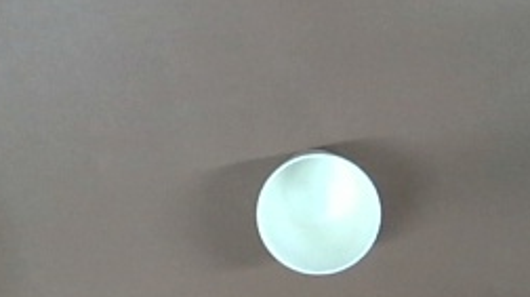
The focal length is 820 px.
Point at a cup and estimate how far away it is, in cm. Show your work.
Pixel: (320, 213)
Edges: (274, 258), (363, 168)
Span in the image = √((363 - 274)² + (258 - 168)²) = 127 px
True span ≈ 7.8 cm
Depth = focal length · true span / span in the image = 820 · 7.8 / 127 = 50.4 cm
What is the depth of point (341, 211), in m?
0.52
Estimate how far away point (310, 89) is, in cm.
57.9
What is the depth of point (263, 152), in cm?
58.7
